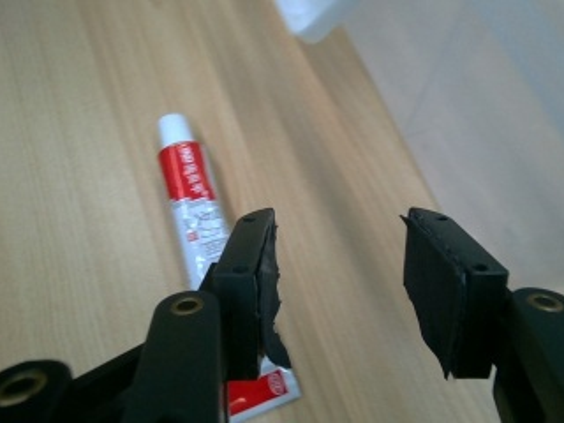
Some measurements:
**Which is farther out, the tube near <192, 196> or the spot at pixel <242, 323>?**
The tube near <192, 196>

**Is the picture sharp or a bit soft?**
It's a bit soft and grainy, with the fine print hard to read.

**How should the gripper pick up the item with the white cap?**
Close the jaws gently across its narrow width, since squeezing too hard could push out what's inside.

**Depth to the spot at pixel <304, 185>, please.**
About 184 millimeters

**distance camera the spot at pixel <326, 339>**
About 161 millimeters

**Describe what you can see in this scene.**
A red and white tube lies on a light wood-grain surface, partly hidden behind the left jaw of an open black gripper. Part of a whitish object shows at the top edge, and a pale grey area lies beyond the wooden surface on the right.

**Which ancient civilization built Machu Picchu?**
The Inca built Machu Picchu in the 15th century, in what is now Peru.

